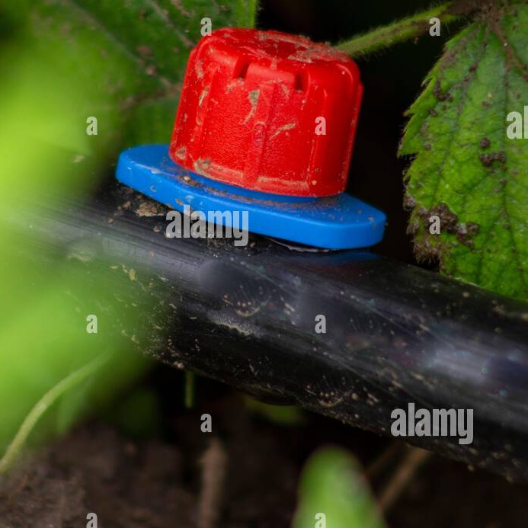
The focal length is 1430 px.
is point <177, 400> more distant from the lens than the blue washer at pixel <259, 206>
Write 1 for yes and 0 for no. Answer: 1
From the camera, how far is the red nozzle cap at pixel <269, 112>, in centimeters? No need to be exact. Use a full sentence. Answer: The red nozzle cap at pixel <269, 112> is at a depth of 11 cm.
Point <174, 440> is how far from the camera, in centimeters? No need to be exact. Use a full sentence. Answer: The distance from the camera to point <174, 440> is 14 cm.
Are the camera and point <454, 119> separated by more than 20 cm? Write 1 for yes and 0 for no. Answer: 0
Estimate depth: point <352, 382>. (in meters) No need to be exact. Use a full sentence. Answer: Point <352, 382> has a depth from the camera of 0.11 m.
